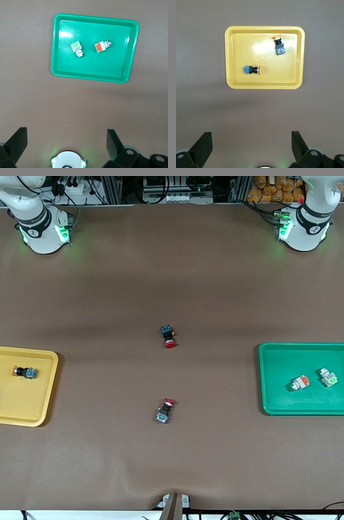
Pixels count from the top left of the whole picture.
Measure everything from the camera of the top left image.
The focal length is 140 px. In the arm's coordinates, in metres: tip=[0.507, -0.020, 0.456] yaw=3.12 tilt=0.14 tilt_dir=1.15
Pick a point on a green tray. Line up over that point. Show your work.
Green tray: at (93, 77)
Spot straight below the gripper: (78, 78)
Offset right in the picture ~ 0.066 m
Offset up in the picture ~ 0.000 m
Picture right, in the arm's axes = (cos(yaw), sin(yaw)) = (cos(3.12), sin(3.12)) = (-1.000, 0.022)
Picture up, in the arm's axes = (-sin(yaw), cos(yaw)) = (-0.022, -1.000)
Move = offset right * picture right + offset up * picture up = 0.066 * (-1.000, 0.022) + 0.000 * (-0.022, -1.000) = (-0.066, 0.001) m
Goal = tip + move = (0.507, -0.020) + (-0.066, 0.001) = (0.441, -0.019) m
Distance to move = sqrt((-0.066)**2 + 0.001**2) = 0.066 m
Lined up already (within 0.02 m)? 0.066 >= 0.02, so no
